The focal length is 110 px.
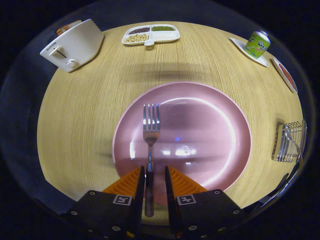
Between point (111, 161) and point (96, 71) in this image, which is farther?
point (96, 71)

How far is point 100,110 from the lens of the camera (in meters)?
0.184

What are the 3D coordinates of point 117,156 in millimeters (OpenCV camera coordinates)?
(-60, 58, 138)

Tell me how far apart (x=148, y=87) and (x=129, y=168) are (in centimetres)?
15.8

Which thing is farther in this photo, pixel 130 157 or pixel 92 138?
pixel 92 138

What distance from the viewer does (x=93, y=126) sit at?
0.179m

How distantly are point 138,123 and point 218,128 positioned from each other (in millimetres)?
126

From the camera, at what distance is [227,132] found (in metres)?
0.152

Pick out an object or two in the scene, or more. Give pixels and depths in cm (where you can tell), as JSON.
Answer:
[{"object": "white toaster", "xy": [74, 45]}, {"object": "wire cutlery holder", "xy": [289, 142]}, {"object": "silver fork", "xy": [150, 128], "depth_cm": 15.0}, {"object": "pink plate", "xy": [215, 133], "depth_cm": 15.6}, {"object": "green can", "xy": [257, 43]}, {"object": "small dish", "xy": [285, 78]}]

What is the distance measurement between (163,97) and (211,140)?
0.108 metres

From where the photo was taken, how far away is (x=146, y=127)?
15.0 centimetres

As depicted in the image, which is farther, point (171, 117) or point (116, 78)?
point (116, 78)

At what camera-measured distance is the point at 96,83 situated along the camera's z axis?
20.0 centimetres

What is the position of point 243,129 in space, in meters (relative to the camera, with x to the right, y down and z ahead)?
(0.133, 0.015, 0.134)

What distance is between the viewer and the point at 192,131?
0.161 metres

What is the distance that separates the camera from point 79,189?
0.152 metres

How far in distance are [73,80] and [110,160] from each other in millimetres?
255

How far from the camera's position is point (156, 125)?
0.151m
